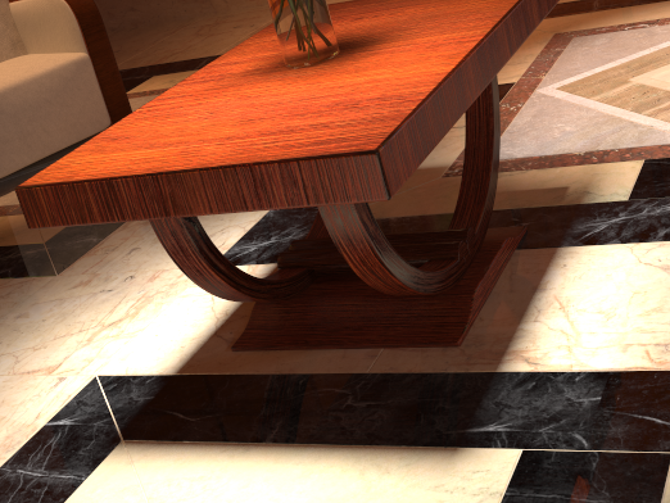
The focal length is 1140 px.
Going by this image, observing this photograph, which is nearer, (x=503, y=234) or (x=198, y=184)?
(x=198, y=184)

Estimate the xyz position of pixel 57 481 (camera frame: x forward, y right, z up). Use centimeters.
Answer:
(217, -51, -42)

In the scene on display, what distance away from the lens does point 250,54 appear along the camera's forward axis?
2.59 metres

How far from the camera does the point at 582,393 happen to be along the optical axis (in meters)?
1.97

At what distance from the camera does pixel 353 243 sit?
202cm

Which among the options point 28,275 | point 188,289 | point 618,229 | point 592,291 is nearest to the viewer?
point 592,291

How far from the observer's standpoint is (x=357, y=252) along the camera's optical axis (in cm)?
204

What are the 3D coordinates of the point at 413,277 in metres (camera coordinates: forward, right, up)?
(2.16, 0.15, -0.05)

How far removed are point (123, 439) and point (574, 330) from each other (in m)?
0.88

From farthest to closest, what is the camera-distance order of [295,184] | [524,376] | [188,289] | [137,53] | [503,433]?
[137,53], [188,289], [524,376], [503,433], [295,184]

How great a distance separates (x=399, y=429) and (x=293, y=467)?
194 millimetres

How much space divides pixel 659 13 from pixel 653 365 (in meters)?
2.41

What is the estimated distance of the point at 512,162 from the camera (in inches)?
120

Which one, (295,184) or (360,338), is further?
(360,338)

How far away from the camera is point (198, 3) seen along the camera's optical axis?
651 centimetres

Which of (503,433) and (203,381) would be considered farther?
(203,381)

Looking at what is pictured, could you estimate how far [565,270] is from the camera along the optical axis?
7.87 ft

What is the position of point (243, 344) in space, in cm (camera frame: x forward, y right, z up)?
(246, -19, -19)

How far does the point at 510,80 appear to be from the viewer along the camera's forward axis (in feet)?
12.4

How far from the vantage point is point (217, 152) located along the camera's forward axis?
1.93 metres

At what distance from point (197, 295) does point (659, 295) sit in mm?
1123

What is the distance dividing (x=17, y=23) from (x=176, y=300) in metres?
2.15

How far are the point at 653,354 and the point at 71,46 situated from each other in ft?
9.57
